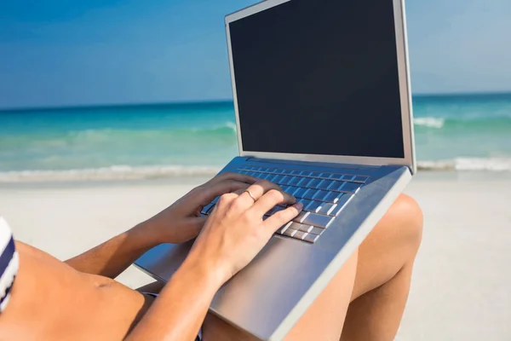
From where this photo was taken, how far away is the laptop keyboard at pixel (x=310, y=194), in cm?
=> Depth: 117.8 centimeters.
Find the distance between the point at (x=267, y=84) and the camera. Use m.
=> Roughly 1.446 meters.
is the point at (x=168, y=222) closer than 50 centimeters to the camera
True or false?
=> false
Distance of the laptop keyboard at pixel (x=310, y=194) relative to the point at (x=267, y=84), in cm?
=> About 36.7 centimeters apart.
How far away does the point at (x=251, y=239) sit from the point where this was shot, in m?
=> 1.027 meters, roughly.
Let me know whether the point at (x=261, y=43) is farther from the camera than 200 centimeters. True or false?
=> false
